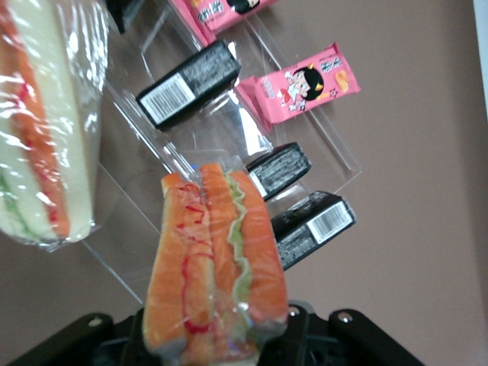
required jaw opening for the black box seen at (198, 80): 3.0 centimetres
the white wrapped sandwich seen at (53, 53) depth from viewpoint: 10.1 centimetres
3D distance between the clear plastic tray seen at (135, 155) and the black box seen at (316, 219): 21.5 centimetres
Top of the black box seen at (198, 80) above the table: 14.3 centimetres
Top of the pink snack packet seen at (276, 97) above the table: 6.7 centimetres
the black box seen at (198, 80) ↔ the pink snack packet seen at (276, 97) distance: 10.7 centimetres
